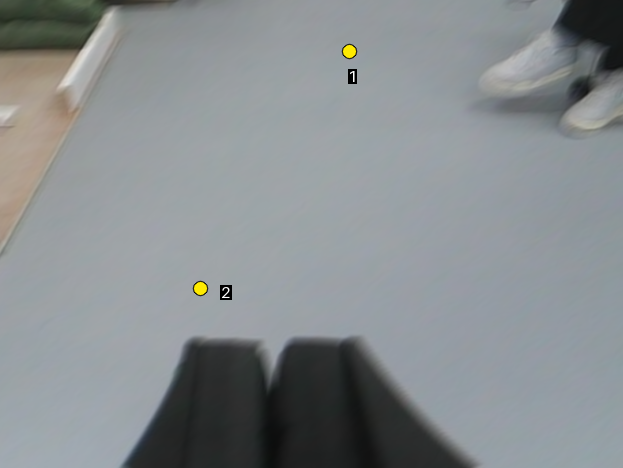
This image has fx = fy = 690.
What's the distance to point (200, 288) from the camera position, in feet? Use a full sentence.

The camera depth at point (200, 288) is 4.7 ft.

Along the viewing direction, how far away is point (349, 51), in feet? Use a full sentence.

Point (349, 51) appears at a camera distance of 7.9 ft.

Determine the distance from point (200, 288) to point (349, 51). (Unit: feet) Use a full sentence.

The segment joining point (200, 288) and point (349, 51) has a length of 4.2 ft.

